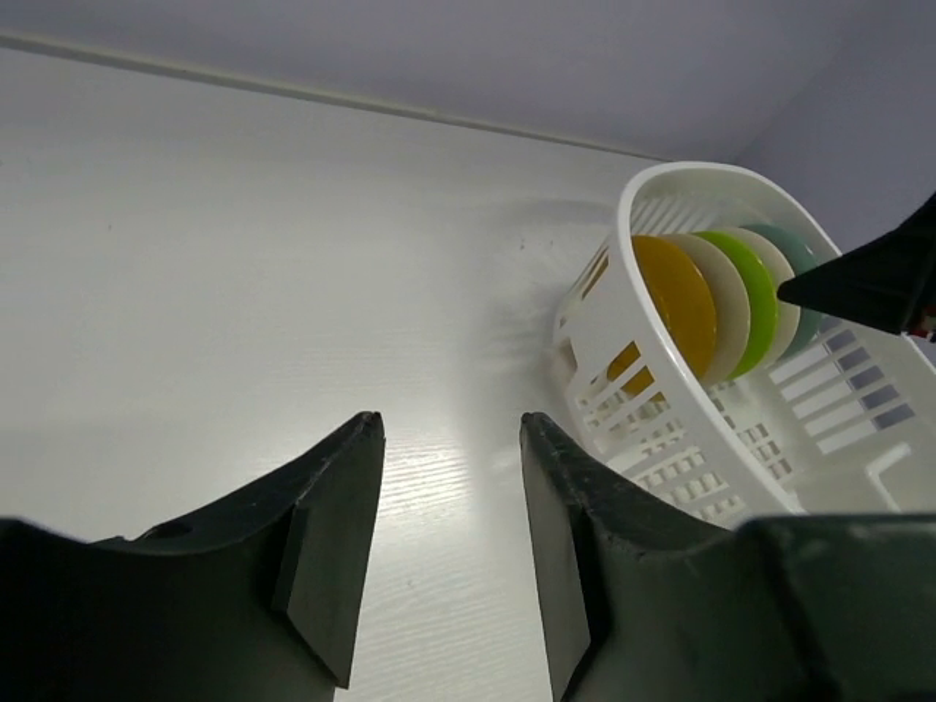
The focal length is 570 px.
Which way, and how far, should the hand shift sideways to be centered on the cream-beige round plate at 729,293?
22.6 cm to the right.
gripper pushed 40 cm where it points... still short of the cream-beige round plate at 729,293? Write 1 for yes and 0 for no.
0
